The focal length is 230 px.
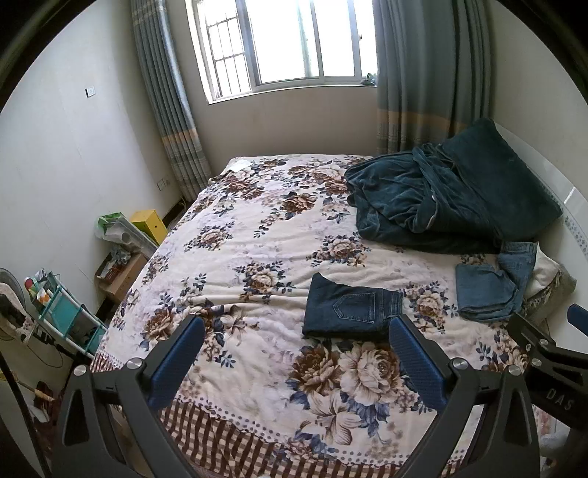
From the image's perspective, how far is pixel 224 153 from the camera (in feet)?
6.153

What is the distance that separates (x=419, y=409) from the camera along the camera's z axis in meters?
0.418

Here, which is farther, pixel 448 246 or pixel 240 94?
pixel 240 94

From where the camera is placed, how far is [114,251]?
1.333 metres

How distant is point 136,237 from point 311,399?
156.9 centimetres

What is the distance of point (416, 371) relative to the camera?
0.307ft

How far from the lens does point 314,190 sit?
1153 millimetres

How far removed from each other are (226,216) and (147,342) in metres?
0.695

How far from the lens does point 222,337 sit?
0.642 m

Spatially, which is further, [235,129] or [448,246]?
[235,129]

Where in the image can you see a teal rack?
(59, 309)

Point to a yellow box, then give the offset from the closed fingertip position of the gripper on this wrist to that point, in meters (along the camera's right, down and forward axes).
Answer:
(149, 224), offset (-1.160, -0.240, 1.403)

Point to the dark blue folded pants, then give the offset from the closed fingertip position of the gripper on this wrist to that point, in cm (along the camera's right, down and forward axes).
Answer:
[351, 307], offset (16.8, 13.5, 51.7)

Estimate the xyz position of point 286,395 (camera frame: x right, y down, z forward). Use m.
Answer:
(-0.024, 0.379, 0.507)

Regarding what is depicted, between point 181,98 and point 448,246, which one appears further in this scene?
point 181,98

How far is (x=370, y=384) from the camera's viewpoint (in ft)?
1.641

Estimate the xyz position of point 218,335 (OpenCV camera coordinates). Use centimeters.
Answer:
(-24.1, 26.7, 64.8)

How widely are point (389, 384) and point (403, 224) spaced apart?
1.868ft

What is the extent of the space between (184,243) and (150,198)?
126.9cm

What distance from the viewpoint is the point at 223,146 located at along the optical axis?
182.9 cm

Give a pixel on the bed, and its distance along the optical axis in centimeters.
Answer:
[257,235], 95.6 centimeters
